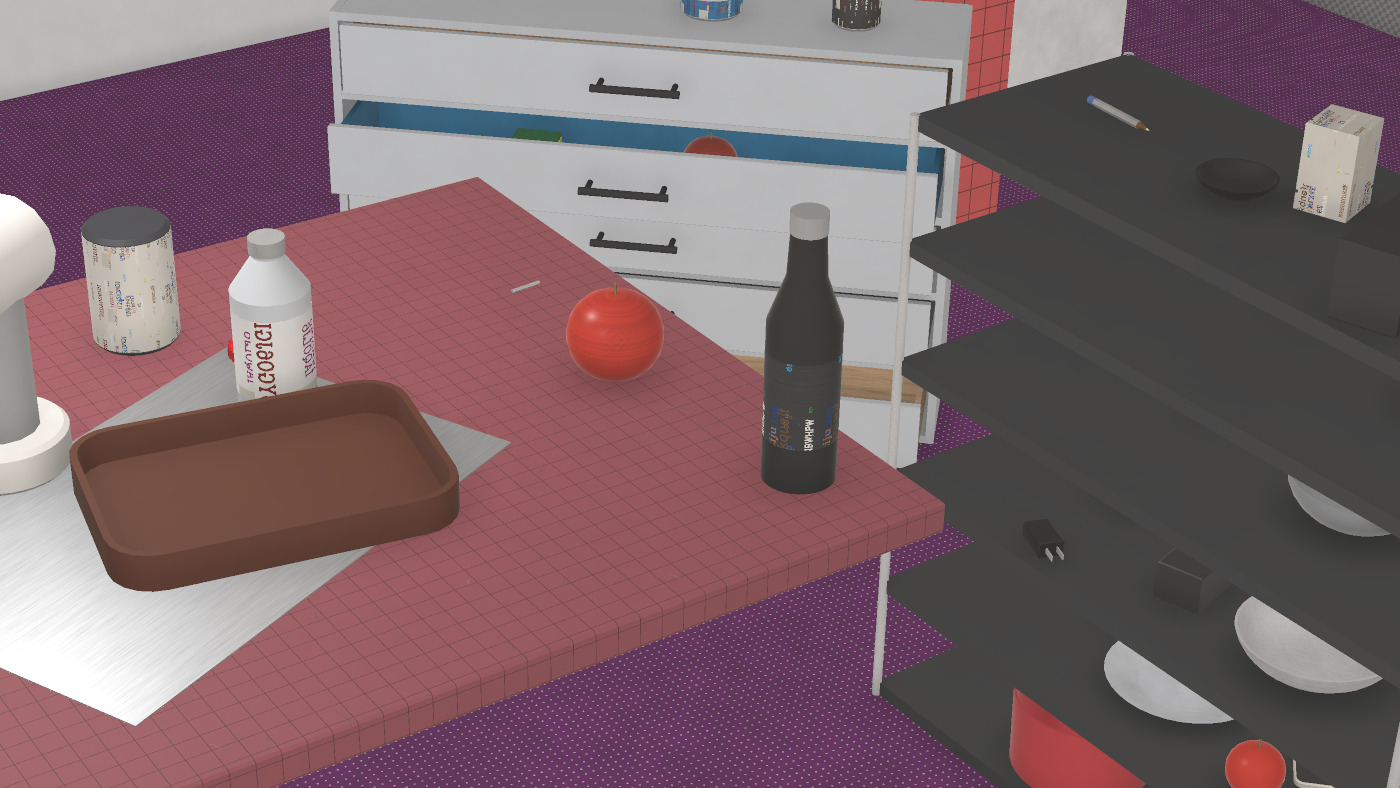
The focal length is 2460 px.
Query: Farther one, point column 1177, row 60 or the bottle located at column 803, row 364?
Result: point column 1177, row 60
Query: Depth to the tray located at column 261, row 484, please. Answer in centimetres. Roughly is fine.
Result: 192 cm
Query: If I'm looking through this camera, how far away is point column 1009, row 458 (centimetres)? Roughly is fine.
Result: 288 cm
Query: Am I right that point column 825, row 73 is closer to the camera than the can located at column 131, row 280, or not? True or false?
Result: false
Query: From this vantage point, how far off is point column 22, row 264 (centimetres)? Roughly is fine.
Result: 184 cm
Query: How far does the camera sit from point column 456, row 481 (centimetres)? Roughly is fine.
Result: 187 cm
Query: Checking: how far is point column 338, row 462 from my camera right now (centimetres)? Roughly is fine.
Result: 195 cm
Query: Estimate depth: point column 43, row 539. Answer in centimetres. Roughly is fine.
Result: 185 cm
